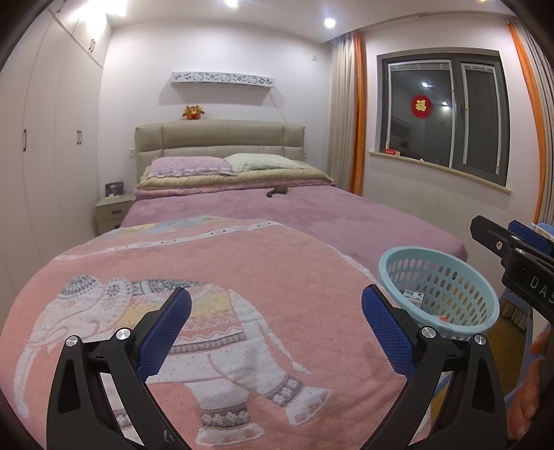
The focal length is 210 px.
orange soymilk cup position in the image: no orange soymilk cup visible
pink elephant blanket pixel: column 214, row 277
